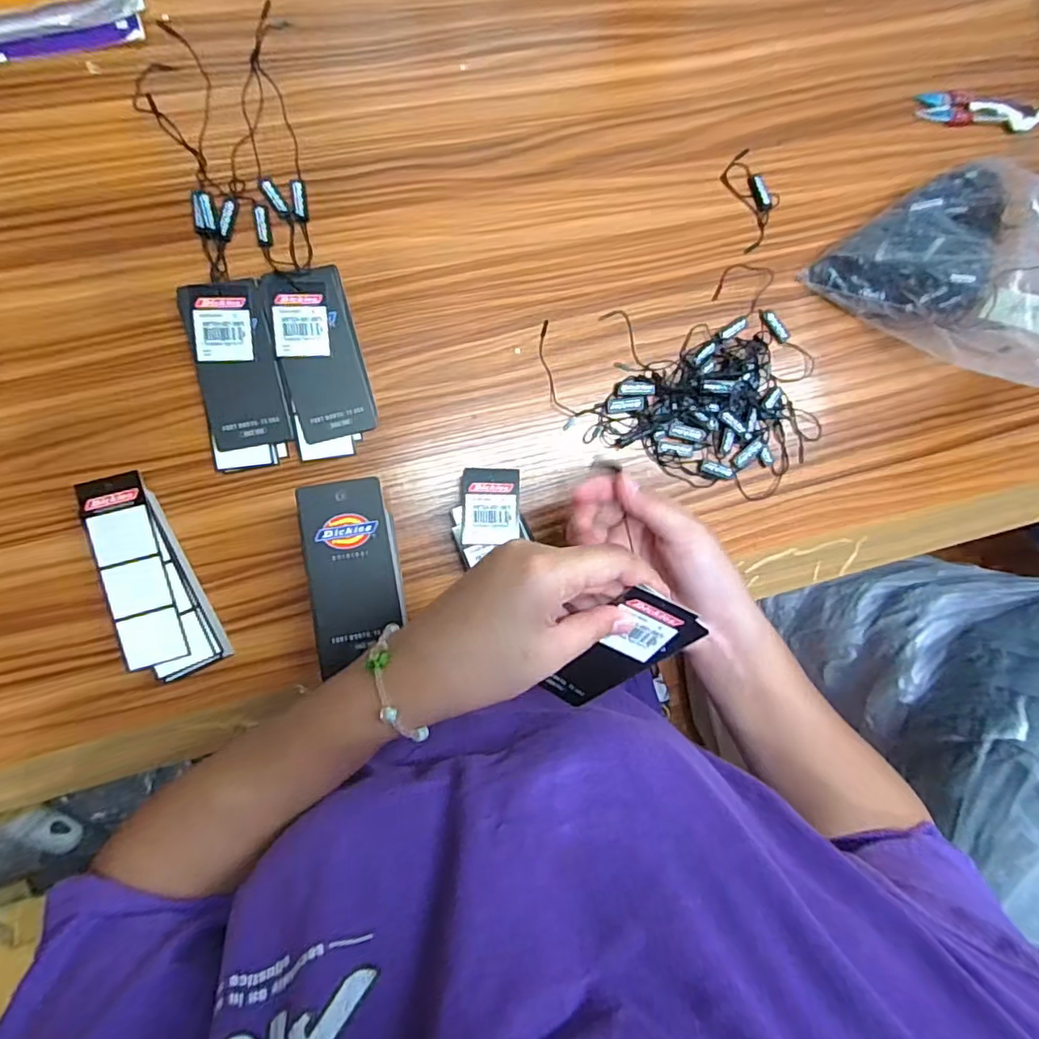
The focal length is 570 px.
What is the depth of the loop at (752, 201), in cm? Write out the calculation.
Edges: (735, 155), (763, 240)
True size ~ 7.0 cm
Size in pixels = sqrt((763 - 735)**2 + (240 - 155)**2) = 89 px
Depth = focal length * true size / size in pixels = 570 * 7.0 / 89 = 44.8 cm
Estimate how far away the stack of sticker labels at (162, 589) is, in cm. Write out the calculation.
Edges: (99, 478), (186, 677)
True size ~ 13.8 cm
Size in pixels = sqrt((186 - 99)**2 + (677 - 478)**2) = 217 px
Depth = focal length * true size / size in pixels = 570 * 13.8 / 217 = 36.2 cm
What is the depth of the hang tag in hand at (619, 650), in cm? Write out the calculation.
Edges: (542, 687), (679, 606)
True size ~ 8.9 cm
Size in pixels = sqrt((679 - 542)**2 + (687 - 606)**2) = 159 px
Depth = focal length * true size / size in pixels = 570 * 8.9 / 159 = 31.9 cm
